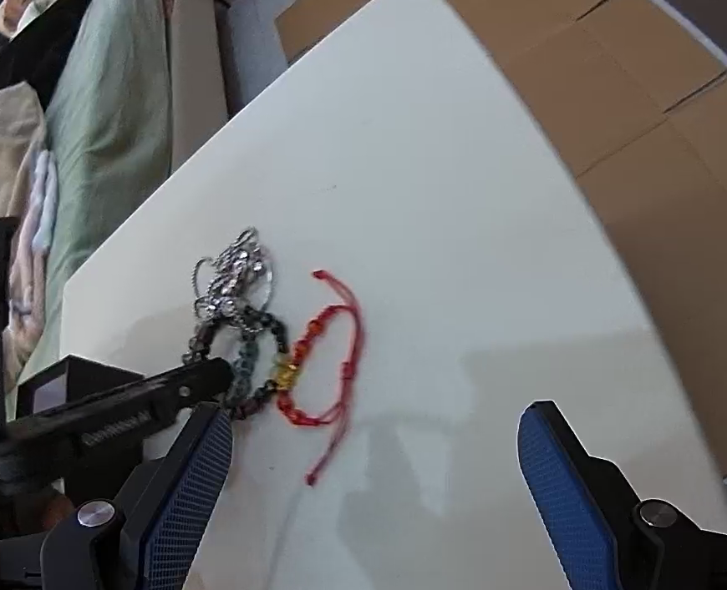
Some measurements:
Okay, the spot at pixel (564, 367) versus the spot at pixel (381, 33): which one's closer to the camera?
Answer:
the spot at pixel (564, 367)
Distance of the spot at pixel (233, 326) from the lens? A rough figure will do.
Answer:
around 29 cm
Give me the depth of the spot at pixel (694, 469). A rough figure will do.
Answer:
around 13 cm
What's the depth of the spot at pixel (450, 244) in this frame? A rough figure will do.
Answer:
around 22 cm
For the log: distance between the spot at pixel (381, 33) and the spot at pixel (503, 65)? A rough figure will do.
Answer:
around 59 cm
